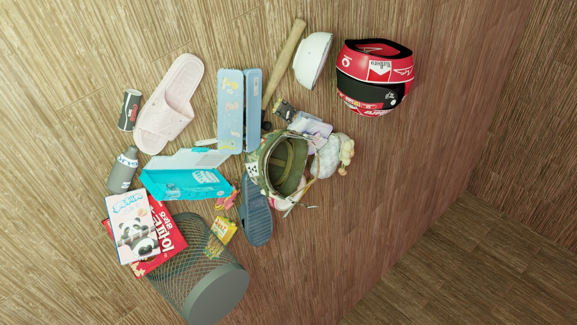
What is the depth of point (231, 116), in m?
0.975
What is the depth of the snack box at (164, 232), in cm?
97.0
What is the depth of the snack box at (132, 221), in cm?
92.3
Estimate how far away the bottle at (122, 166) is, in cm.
88.5
